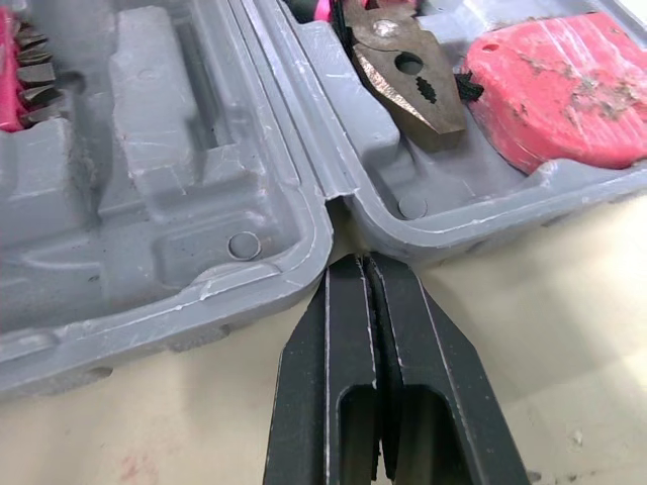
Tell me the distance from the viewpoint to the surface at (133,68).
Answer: 10.5 cm.
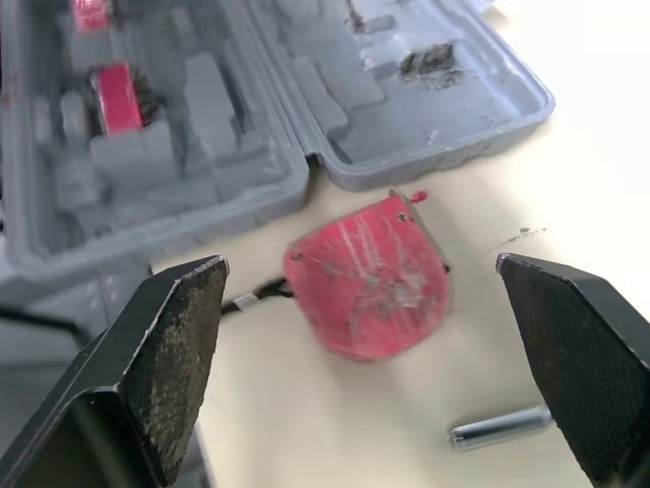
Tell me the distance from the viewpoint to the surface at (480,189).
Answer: 20.4 cm.
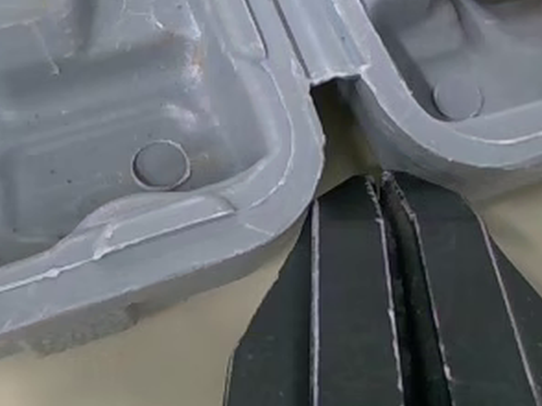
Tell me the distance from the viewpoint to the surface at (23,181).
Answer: 10.1 cm.
